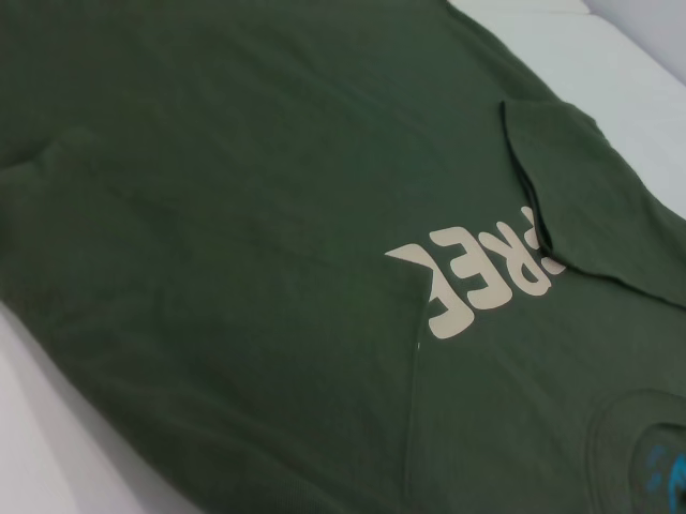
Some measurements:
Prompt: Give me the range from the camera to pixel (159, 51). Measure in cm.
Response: 37.1 cm

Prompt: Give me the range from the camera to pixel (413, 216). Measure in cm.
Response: 37.0 cm

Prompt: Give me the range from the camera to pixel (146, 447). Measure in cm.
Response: 21.9 cm

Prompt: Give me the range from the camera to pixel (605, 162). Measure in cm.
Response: 51.5 cm

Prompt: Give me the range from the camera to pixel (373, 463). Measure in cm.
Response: 24.7 cm

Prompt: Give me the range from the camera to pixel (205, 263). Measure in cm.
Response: 27.9 cm

